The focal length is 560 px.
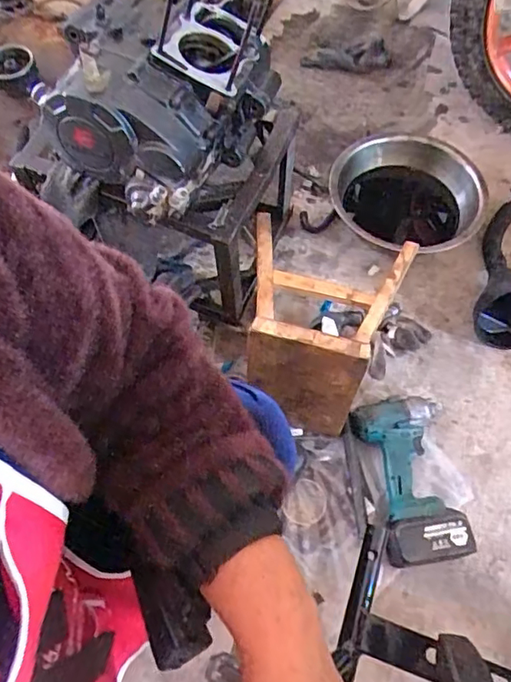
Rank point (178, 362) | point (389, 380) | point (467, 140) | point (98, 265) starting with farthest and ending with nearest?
point (467, 140) → point (389, 380) → point (178, 362) → point (98, 265)

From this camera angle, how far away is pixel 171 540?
1.081 feet

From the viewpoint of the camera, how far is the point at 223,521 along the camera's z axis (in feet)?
1.063

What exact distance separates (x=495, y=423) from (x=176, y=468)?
30.05 inches

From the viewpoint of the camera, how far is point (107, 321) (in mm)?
323

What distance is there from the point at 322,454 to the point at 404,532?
0.174 metres

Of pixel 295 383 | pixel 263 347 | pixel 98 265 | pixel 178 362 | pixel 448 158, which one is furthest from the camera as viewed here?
pixel 448 158

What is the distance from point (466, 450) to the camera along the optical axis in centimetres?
92.6

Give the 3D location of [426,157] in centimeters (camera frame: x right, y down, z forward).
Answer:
(33.8, -36.3, 111.4)

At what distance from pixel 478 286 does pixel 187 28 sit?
676 mm

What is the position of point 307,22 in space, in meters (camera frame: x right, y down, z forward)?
(0.138, -0.845, 1.486)

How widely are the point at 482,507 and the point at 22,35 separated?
1488mm

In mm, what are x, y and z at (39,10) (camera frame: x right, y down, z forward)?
(-540, -825, 1378)

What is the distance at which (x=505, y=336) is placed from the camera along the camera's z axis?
103.1cm

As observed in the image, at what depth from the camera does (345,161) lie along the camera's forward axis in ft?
3.905

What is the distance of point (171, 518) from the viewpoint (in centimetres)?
32.9

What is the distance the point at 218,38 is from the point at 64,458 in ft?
2.190

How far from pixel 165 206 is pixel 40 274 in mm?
484

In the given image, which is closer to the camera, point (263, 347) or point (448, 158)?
point (263, 347)

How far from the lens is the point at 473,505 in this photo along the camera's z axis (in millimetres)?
870

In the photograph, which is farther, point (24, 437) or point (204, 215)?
point (204, 215)

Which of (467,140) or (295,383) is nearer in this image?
(295,383)

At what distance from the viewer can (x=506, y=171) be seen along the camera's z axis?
1.274 meters
